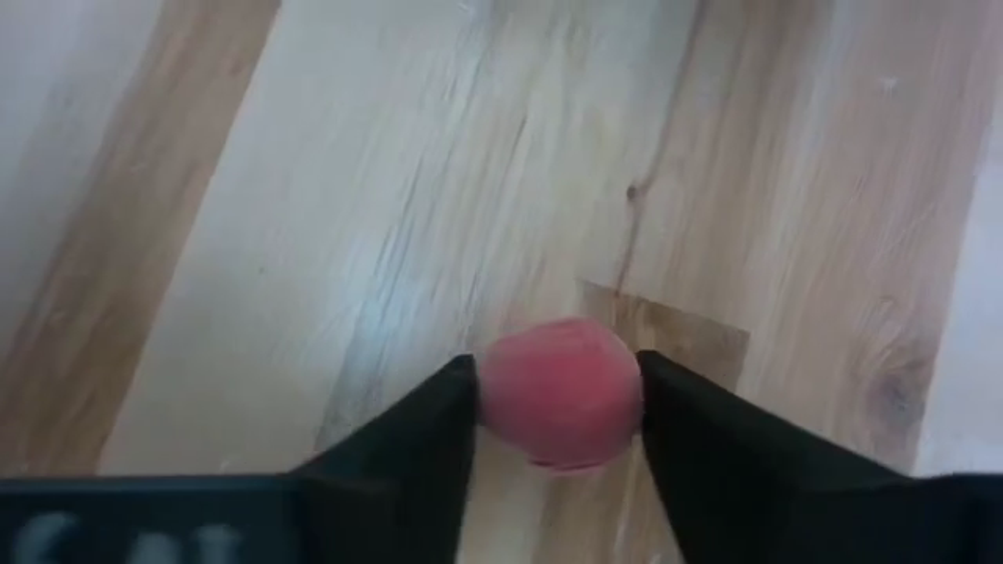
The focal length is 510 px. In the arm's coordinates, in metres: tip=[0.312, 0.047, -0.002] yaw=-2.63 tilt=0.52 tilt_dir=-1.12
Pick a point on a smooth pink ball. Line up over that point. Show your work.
Smooth pink ball: at (558, 373)
Going straight down, the gripper lands at: (553, 375)
Offset right in the picture ≈ -0.001 m
Offset up in the picture ≈ 0.000 m
Picture right, in the arm's axes = (cos(yaw), sin(yaw)) = (cos(-2.63), sin(-2.63)) = (-0.872, -0.490)
Picture up, in the arm's axes = (-sin(yaw), cos(yaw)) = (0.490, -0.872)
Move = offset right × picture right + offset up × picture up = -0.001 × (-0.872, -0.490) + 0.000 × (0.490, -0.872) = (0.001, 0.000) m
Goal = tip + move = (0.312, 0.047) + (0.001, 0.000) = (0.313, 0.047) m
Distance to move = √(0.001² + 0.000²) = 0.001 m
Lined up before the move (within 0.02 m)? 0.001 < 0.02, so yes
